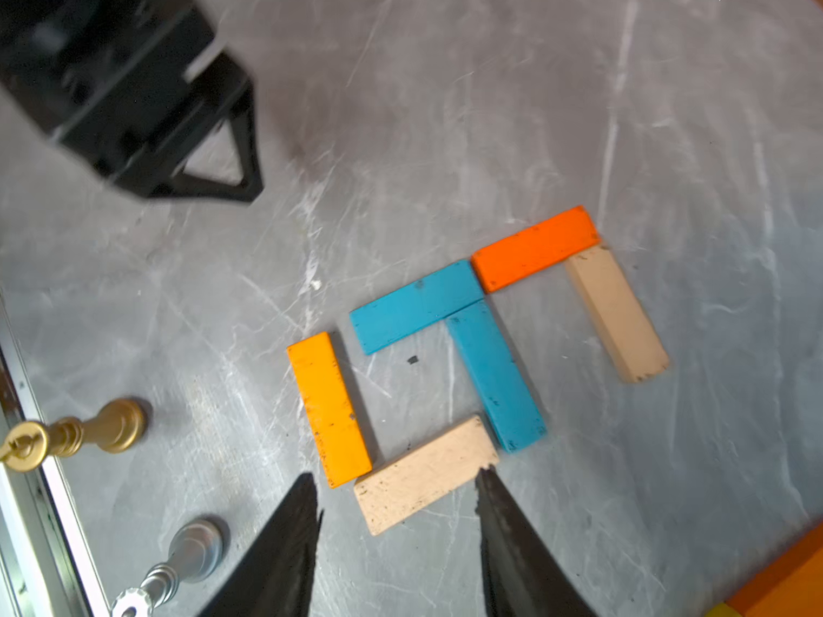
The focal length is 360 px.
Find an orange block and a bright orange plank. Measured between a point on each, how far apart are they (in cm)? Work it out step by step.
Orange block: pixel (537, 248), depth ≈ 25.9 cm
Bright orange plank: pixel (314, 361), depth ≈ 24.0 cm
Offset in the image plane ≈ 17.0 cm
Depth offset = 25.9 − 24.0 = 1.9 cm
Total distance = √(offset in the image plane² + depth offset²) = √(17.0² + 1.9²) = 17.1 cm
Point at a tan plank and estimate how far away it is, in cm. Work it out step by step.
Pixel: (433, 469)
Opposite edges: (361, 510), (490, 439)
Size in the image = √((490 − 361)² + (510 − 439)²) = 147 px
Actual size ≈ 8.9 cm
Depth = focal length × actual size ÷ size in the image = 360 × 8.9 ÷ 147 = 21.8 cm
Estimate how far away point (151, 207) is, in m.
0.28
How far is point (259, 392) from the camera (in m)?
0.25
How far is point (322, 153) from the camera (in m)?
0.29
